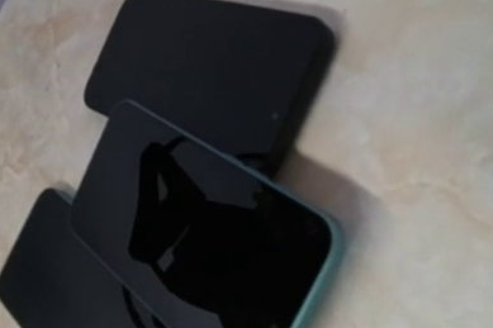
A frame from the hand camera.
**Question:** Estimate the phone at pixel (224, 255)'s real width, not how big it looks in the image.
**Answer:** 7.0 centimeters.

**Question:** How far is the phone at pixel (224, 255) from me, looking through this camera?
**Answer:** 23.9 centimeters.

